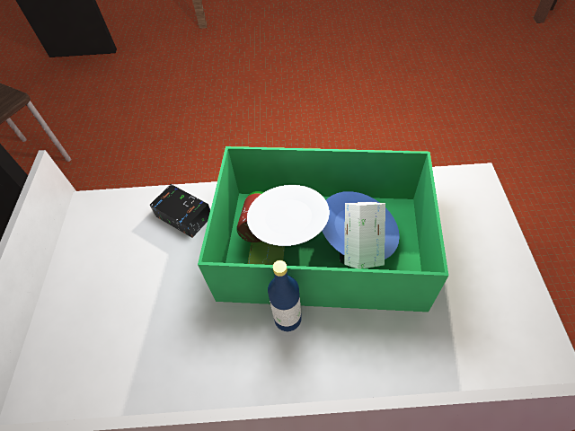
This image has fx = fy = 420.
the plate at (287, 215) to the box at (365, 234) straight line = 0.23 meters
distance pixel (350, 292) to the bottle at (284, 298) = 0.20 meters
Euclidean distance pixel (131, 183) to pixel (361, 125) = 1.39 meters
estimated depth of the box at (365, 234) = 1.06 meters
